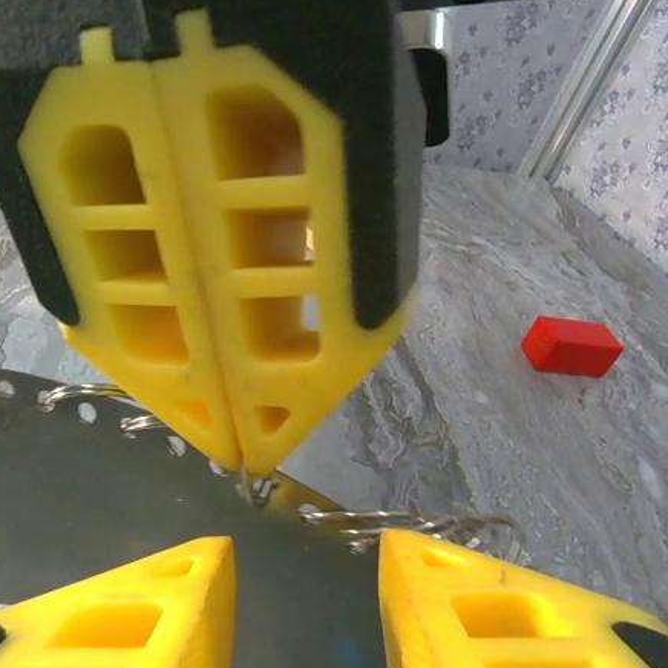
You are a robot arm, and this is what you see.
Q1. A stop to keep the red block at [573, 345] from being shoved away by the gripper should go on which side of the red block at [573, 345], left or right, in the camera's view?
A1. Right.

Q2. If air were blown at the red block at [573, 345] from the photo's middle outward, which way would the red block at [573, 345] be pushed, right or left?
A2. Right.

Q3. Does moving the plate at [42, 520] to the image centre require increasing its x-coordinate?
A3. Yes.

